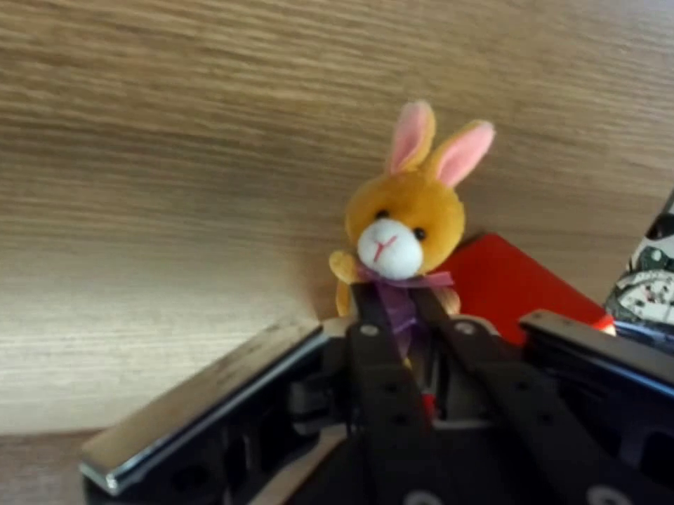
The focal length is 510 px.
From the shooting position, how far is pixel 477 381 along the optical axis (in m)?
0.107

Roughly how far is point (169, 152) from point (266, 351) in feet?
0.468

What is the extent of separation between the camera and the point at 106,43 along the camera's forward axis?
0.646 ft

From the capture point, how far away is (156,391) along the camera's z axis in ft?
0.966

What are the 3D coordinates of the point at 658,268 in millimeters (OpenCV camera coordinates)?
(946, 49, 1578)

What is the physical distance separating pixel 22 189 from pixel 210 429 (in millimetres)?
175

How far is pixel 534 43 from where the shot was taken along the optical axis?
0.836ft

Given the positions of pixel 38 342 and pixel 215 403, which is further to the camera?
pixel 38 342

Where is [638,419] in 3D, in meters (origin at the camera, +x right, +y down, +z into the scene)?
(0.064, 0.036, 0.113)

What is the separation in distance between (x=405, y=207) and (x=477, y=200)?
152 mm

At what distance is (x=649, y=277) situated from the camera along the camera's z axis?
1542mm

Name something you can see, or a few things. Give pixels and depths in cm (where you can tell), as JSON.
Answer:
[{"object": "purple ribbon", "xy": [434, 280]}, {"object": "rabbit toy", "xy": [409, 211], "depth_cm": 15.5}]

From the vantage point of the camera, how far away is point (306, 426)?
11.8 cm

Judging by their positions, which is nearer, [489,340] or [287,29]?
[489,340]

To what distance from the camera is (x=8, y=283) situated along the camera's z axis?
23.3cm

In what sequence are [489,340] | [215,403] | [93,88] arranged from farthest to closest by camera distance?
[93,88] > [489,340] > [215,403]

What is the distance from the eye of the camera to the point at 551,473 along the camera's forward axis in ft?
0.253

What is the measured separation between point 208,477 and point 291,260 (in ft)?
0.626
